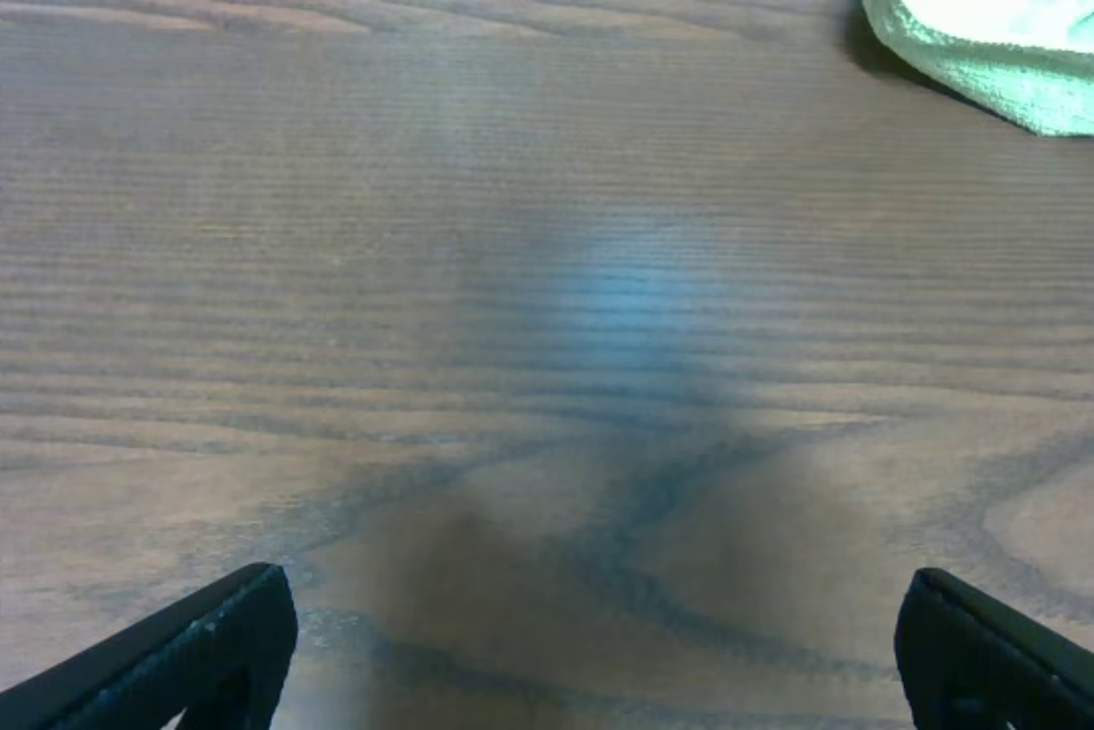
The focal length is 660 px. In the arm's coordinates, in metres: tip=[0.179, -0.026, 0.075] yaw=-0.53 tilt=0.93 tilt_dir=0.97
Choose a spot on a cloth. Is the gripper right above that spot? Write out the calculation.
Cloth: pixel (1082, 67)
Spot straight below the gripper: (555, 645)
Offset right in the picture ≈ 0.221 m
Offset up in the picture ≈ 0.232 m
Picture right, in the arm's axes = (cos(yaw), sin(yaw)) = (cos(-0.53), sin(-0.53)) = (0.863, -0.506)
Picture up, in the arm's axes = (-sin(yaw), cos(yaw)) = (0.506, 0.863)
Move = offset right · picture right + offset up · picture up = 0.221 · (0.863, -0.506) + 0.232 · (0.506, 0.863) = (0.308, 0.088) m
Goal = tip + move = (0.179, -0.026) + (0.308, 0.088) = (0.487, 0.062) m
Distance to move = √(0.308² + 0.088²) = 0.320 m
Lined up (within 0.02 m)? 0.320 ≥ 0.02, so no
